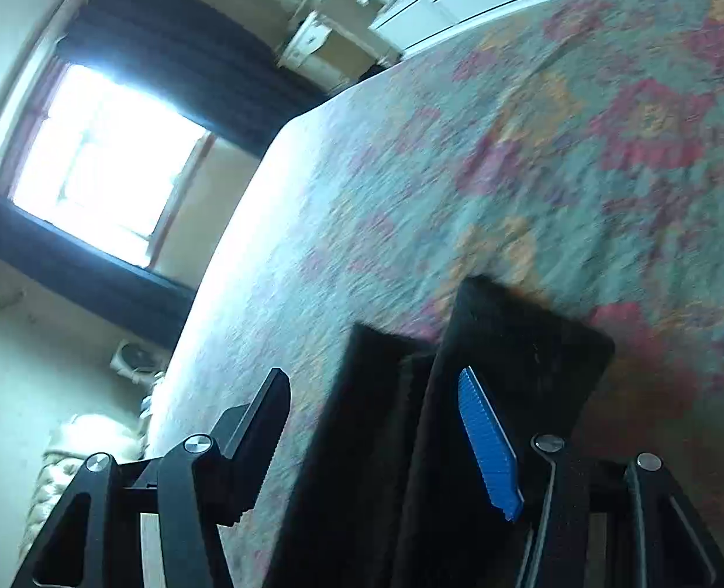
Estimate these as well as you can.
Which one is more in the foreground, the surface at column 237, row 111 or the cover seen at column 638, row 167? Reply in plain English.

The closer one is the cover seen at column 638, row 167.

What's the distance from my viewpoint to the surface at column 341, row 587? Give it in cm. Reply in plain English.

Close to 14.2 cm.

What depth does the camera see the surface at column 290, row 112 at? Give it in cm. Reply in plain English.

Looks like 272.2 cm.

The surface at column 245, row 439 is how far from the camera? Give it in cm. Reply in plain English.

The camera is 8.3 cm from the surface at column 245, row 439.

Tell me the distance from the viewpoint to the surface at column 589, row 52. Give it in cm. Reply in plain English.

Roughly 16.6 cm.

How far is the surface at column 245, row 439 away from the cover seen at column 638, row 167? Give it in cm. Reply in plain English.

Close to 18.9 cm.

From where this photo was taken, how far away is the surface at column 270, row 25? Give it in cm. Reply in plain English.

Somewhere near 239.3 cm.

